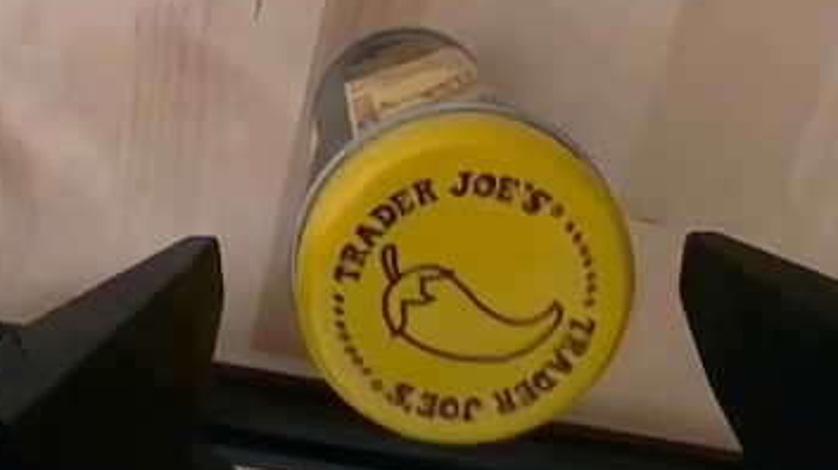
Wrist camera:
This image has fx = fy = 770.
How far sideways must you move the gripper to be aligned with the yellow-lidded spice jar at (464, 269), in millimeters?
right 3
